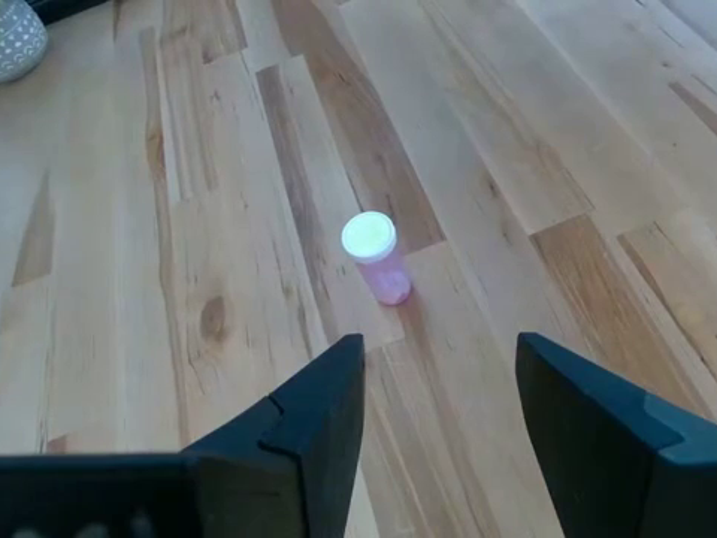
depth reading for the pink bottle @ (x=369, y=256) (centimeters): 23.1
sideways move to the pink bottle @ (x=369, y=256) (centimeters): 2.6 left
